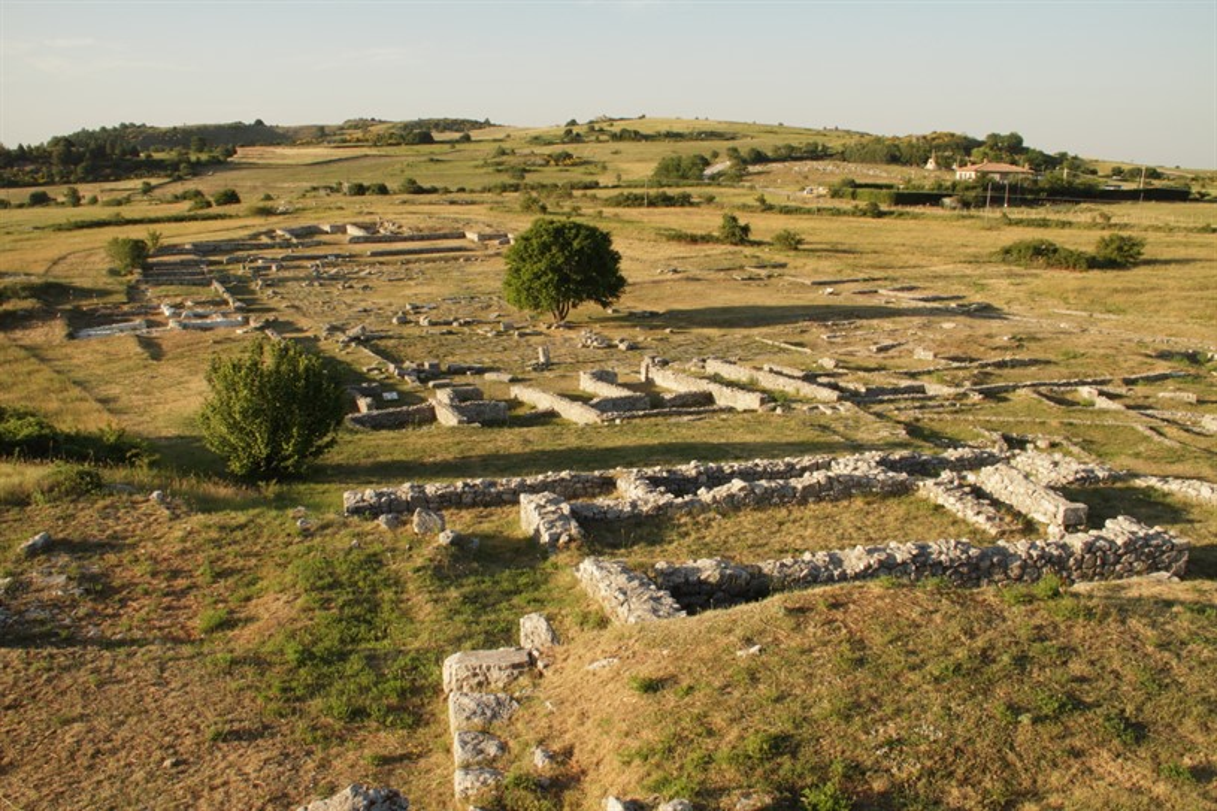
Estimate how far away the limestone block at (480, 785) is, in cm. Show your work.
Edges: (453, 784), (502, 779)
Actual span ≈ 38.6 cm
Apparent span = √((502 - 453)² + (784 - 779)²) = 49 px
Focal length ≈ 910 px
Distance = focal length × actual span / apparent span = 910 × 38.6 / 49 = 716.9 cm
